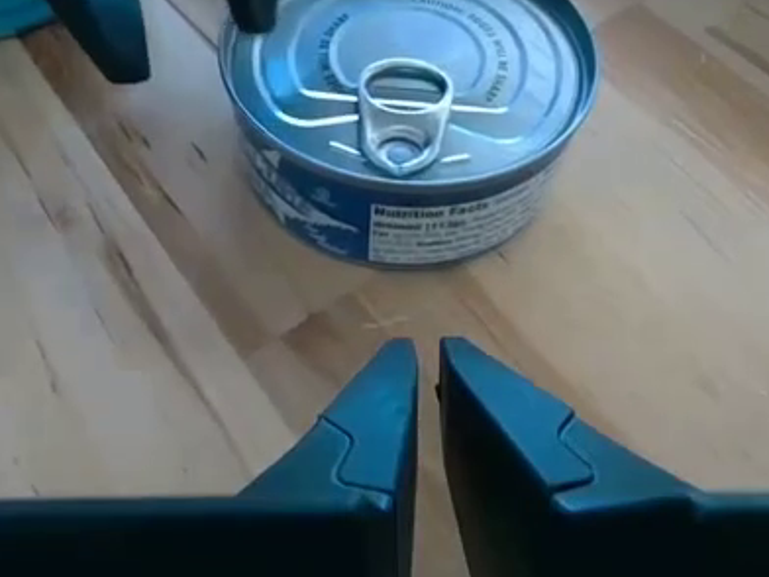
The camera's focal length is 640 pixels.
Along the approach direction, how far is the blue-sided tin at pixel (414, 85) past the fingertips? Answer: around 4.5 centimetres
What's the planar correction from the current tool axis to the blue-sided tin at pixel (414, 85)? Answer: 0.2 centimetres left and 4.1 centimetres up
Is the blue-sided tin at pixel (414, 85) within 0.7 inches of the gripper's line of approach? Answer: no
